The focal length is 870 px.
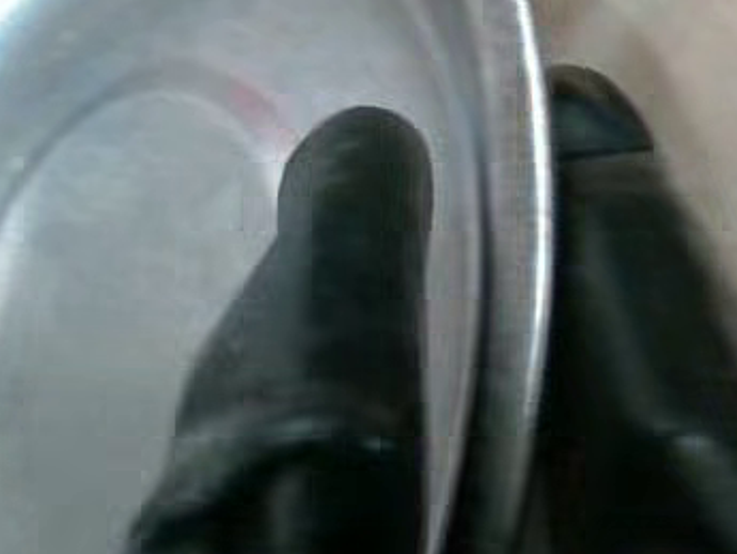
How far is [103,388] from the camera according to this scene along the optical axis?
0.148 meters

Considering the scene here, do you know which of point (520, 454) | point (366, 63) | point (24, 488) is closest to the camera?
point (520, 454)

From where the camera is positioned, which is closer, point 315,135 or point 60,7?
point 315,135

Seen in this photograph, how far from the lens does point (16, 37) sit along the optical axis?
0.179 meters

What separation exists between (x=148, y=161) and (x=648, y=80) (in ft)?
0.287

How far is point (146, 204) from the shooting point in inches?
5.99

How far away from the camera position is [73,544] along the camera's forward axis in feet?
0.480

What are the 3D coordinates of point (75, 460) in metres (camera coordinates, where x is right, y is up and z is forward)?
(-0.048, -0.030, 0.149)

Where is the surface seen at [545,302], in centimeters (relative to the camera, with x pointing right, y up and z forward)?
(1.3, -0.2, 6.3)

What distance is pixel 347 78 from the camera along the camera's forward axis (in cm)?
12.4

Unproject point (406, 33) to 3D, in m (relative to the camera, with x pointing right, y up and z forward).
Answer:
(0.005, 0.032, 0.113)

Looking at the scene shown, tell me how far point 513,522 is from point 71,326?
113 mm

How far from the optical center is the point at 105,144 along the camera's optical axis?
0.163m

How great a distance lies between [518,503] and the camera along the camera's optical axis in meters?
0.063

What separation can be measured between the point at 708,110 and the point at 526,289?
5.5 cm

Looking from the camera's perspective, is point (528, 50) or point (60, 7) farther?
point (60, 7)

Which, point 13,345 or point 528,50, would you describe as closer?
point 528,50

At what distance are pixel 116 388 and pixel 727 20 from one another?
0.357 ft

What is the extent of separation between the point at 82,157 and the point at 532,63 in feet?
0.389

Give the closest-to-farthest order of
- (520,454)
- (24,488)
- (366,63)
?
(520,454) → (366,63) → (24,488)

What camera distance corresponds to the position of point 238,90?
142mm

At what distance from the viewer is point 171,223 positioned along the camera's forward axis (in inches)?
5.78

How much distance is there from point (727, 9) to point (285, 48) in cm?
6.5
